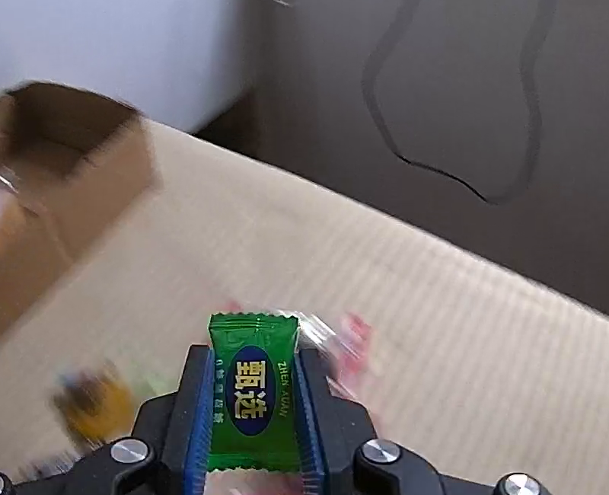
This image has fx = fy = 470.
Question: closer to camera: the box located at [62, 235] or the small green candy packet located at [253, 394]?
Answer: small green candy packet

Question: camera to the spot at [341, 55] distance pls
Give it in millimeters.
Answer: 579

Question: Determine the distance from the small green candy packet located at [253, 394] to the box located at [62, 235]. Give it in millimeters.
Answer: 198

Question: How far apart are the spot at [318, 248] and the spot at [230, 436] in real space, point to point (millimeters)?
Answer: 198

